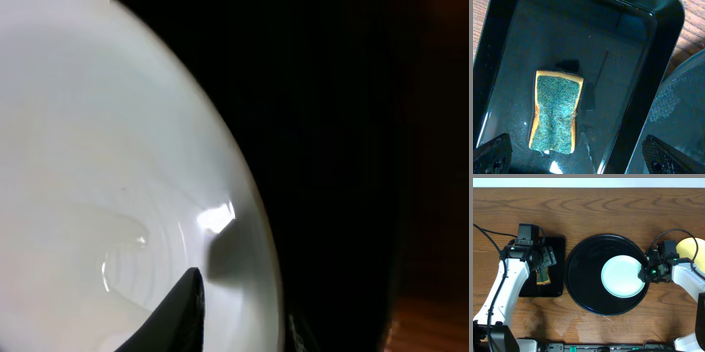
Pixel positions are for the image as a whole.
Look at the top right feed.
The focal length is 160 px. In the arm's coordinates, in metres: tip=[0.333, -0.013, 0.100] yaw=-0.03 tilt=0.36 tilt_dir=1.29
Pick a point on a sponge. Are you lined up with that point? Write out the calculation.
Sponge: pixel (555, 112)
Going straight down, the gripper lands at: (570, 109)
Gap right in the image ≈ -0.017 m
Gap up in the image ≈ -0.004 m
Image right, in the arm's axes = (cos(yaw), sin(yaw)) = (cos(-0.03), sin(-0.03)) = (1.000, -0.030)
Image up, in the arm's axes = (-sin(yaw), cos(yaw)) = (0.030, 1.000)
Move = gap right * image right + gap up * image up = -0.017 * (1.000, -0.030) + (-0.004) * (0.030, 1.000) = (-0.017, -0.003) m
Target = tip + move = (0.333, -0.013) + (-0.017, -0.003) = (0.316, -0.016) m
Length of the move = sqrt((-0.017)^2 + (-0.003)^2) = 0.017 m
Lined up (within 0.02 m)? 0.017 < 0.02, so yes
